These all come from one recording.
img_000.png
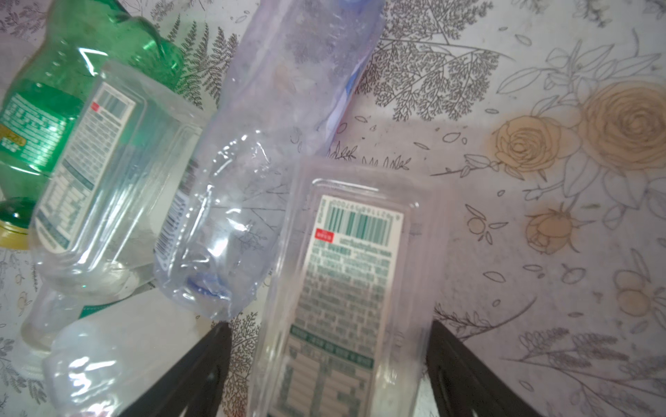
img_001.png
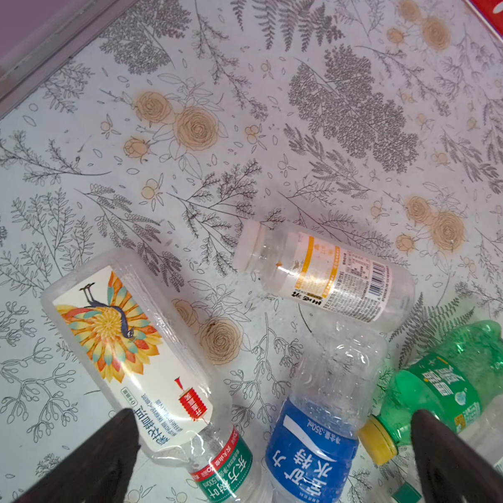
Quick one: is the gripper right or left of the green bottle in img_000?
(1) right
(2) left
1
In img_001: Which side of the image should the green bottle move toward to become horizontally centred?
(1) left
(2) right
1
